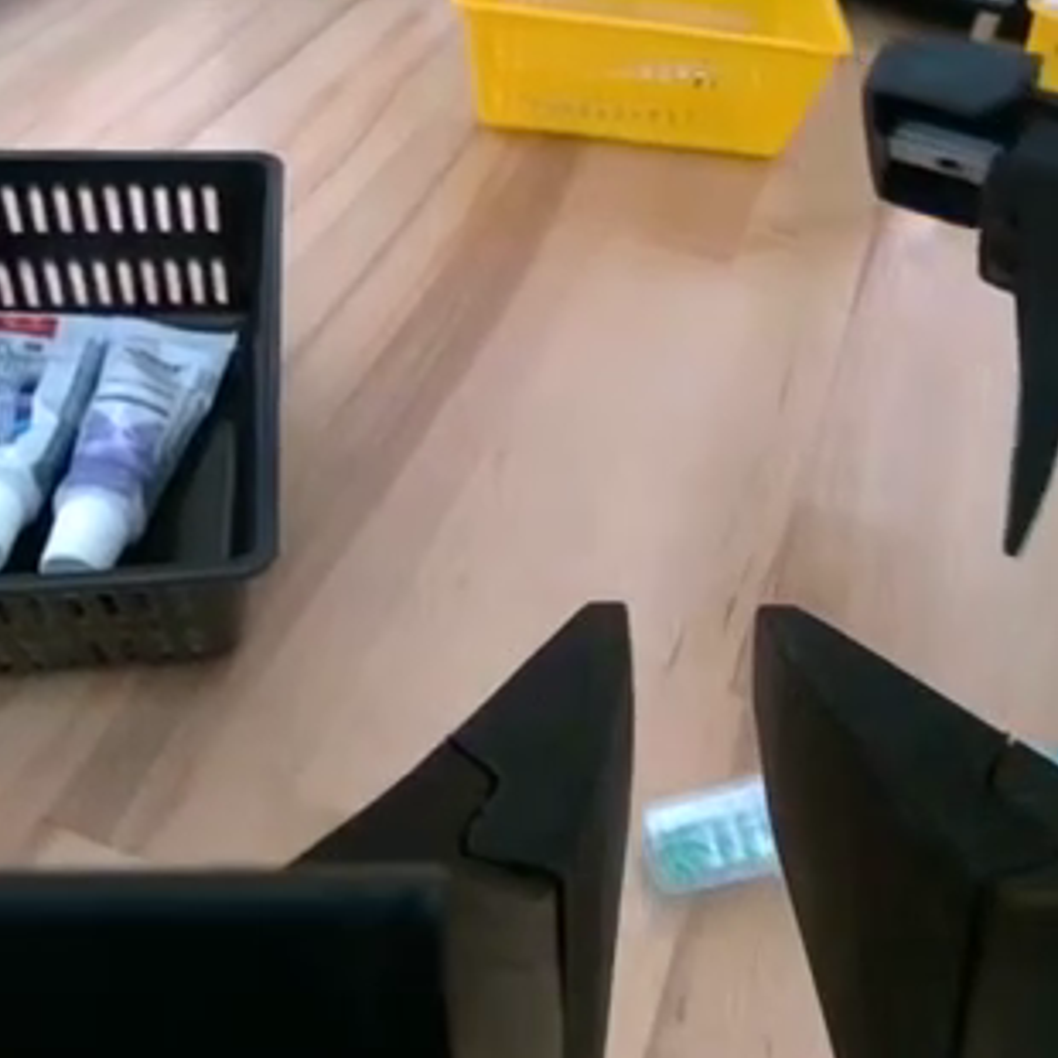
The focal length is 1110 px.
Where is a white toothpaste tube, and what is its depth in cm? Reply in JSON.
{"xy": [165, 360], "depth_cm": 32.0}
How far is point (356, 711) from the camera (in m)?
0.266
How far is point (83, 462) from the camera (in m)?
0.275
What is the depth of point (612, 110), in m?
0.441
